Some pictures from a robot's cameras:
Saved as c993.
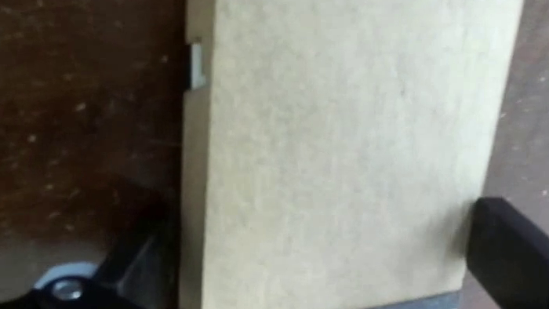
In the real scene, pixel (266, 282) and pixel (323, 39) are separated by six centimetres, point to point.
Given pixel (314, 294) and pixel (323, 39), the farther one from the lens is pixel (314, 294).
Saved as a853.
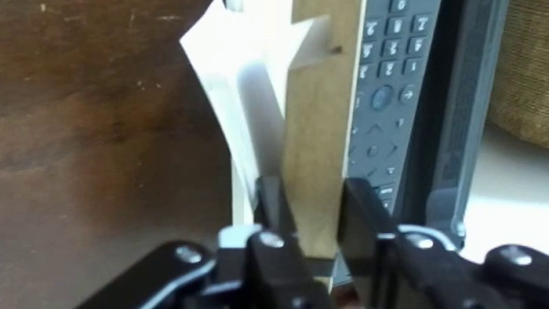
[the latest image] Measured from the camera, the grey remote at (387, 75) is twenty-five centimetres away.
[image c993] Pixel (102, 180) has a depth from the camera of fourteen centimetres.
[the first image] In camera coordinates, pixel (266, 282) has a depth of fourteen centimetres.
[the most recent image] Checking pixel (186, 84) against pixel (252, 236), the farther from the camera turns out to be pixel (186, 84).
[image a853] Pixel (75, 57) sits nineteen centimetres from the camera.
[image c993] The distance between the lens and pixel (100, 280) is eleven centimetres.
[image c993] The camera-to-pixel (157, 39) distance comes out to thirteen centimetres.
